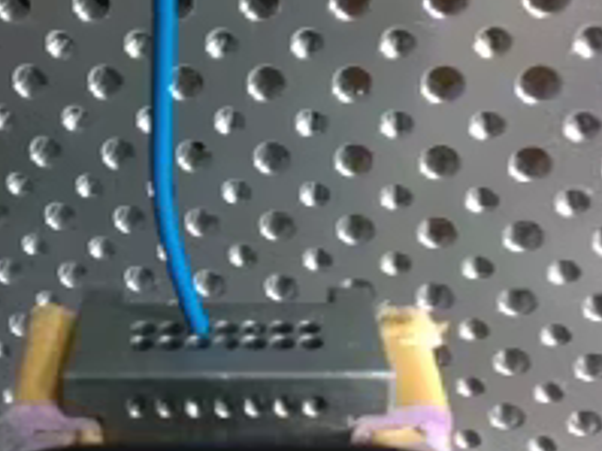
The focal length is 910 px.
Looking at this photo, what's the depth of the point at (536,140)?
212 mm
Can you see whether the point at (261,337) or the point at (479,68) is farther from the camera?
the point at (479,68)
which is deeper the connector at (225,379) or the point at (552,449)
the point at (552,449)
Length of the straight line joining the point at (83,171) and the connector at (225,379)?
135 mm
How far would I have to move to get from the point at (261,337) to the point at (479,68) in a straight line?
108 mm
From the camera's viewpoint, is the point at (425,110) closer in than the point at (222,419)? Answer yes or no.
no
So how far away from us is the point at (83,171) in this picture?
234 mm
